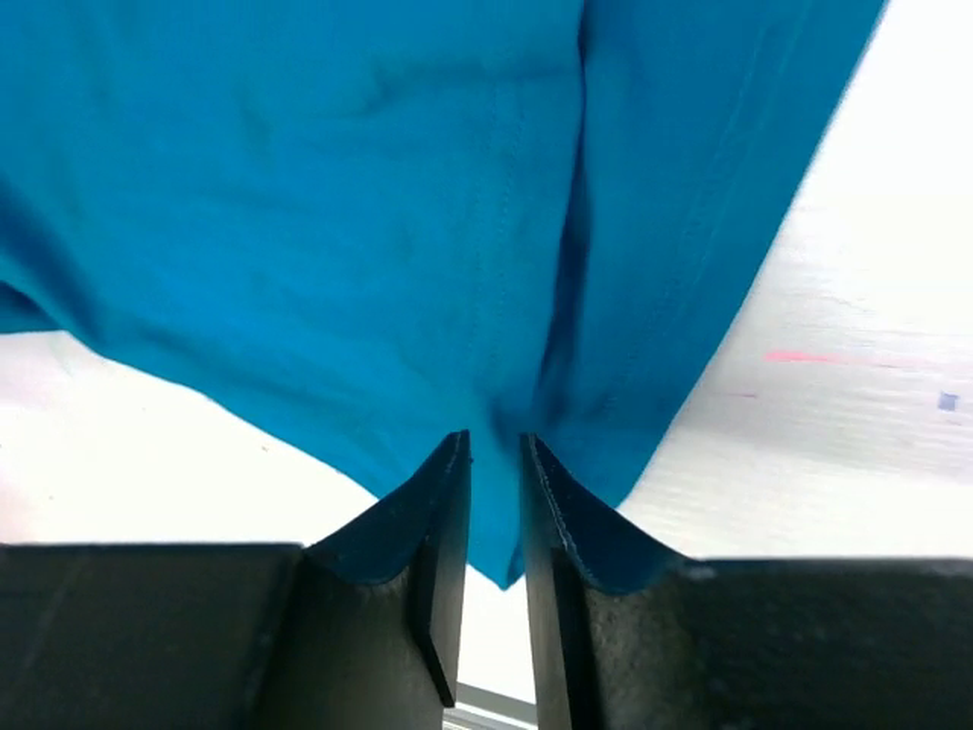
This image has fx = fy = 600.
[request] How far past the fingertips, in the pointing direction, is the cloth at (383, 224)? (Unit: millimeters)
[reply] Roughly 44 millimeters.
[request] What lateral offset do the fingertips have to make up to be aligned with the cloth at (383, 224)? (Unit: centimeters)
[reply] That's 2.8 centimeters left.
